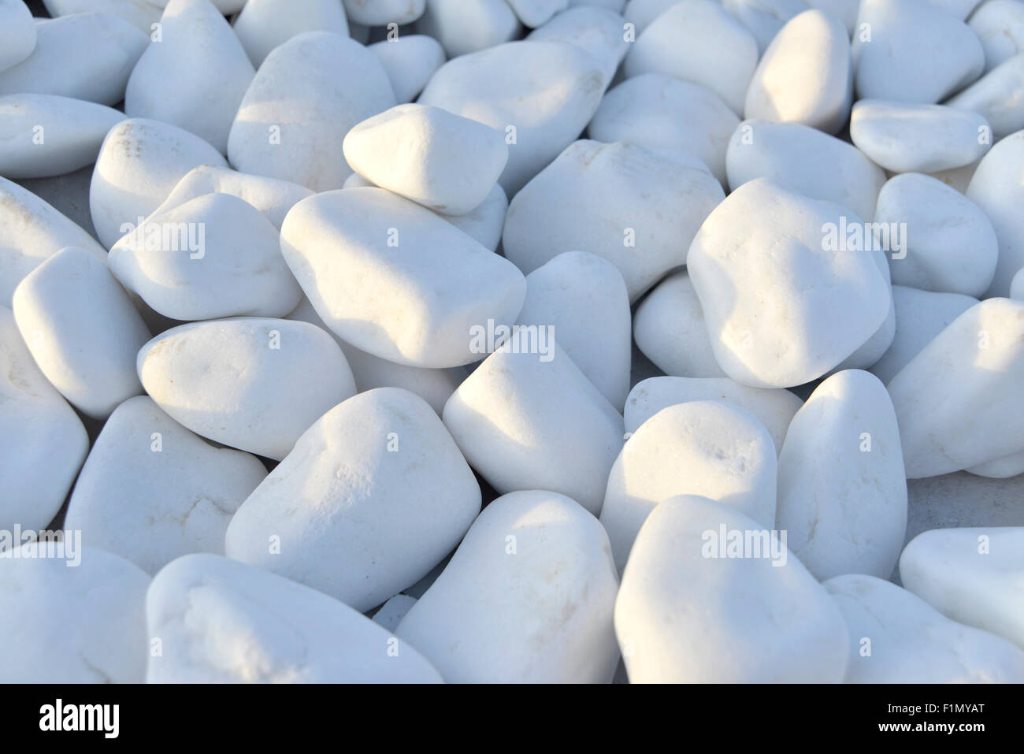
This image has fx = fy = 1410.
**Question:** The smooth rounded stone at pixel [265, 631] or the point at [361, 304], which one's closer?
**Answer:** The smooth rounded stone at pixel [265, 631] is closer.

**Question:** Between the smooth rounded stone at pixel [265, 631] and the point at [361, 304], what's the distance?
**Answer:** 4.6 inches or so.

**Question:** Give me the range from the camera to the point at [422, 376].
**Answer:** It's 17.0 inches away.

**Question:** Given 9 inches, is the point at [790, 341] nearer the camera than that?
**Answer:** no

